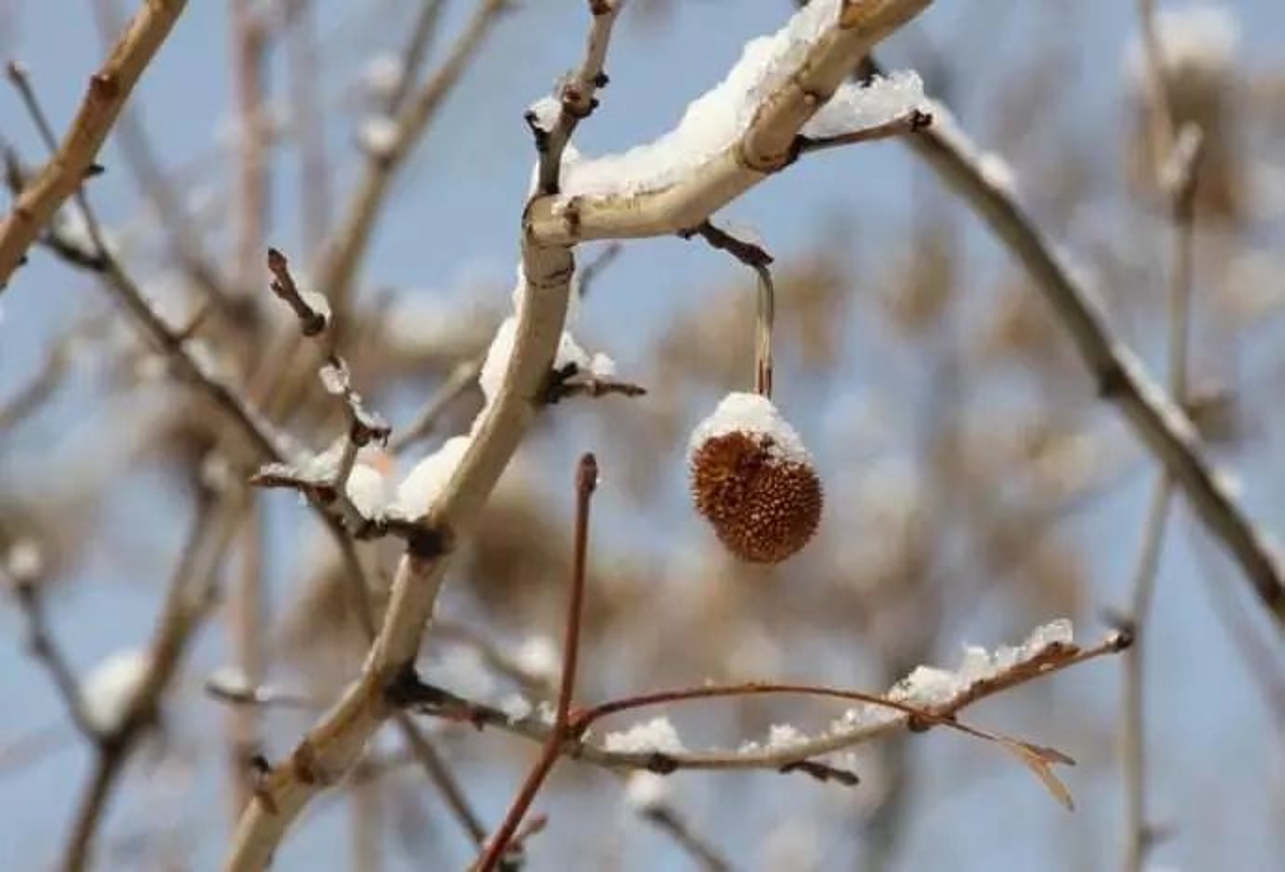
Question: Any idea how wide the curved stem of seed ball @ 764,293 is? [millimeters]
Answer: 3

Question: Please, the length of the thin twig @ 755,757? [millimeters]
Answer: 131

Question: How far is the thin twig @ 755,757 away from the curved stem of seed ball @ 764,293? [millimeters]
Answer: 83

Question: Camera-to-curved stem of seed ball @ 764,293 range? [millimeters]
Answer: 498

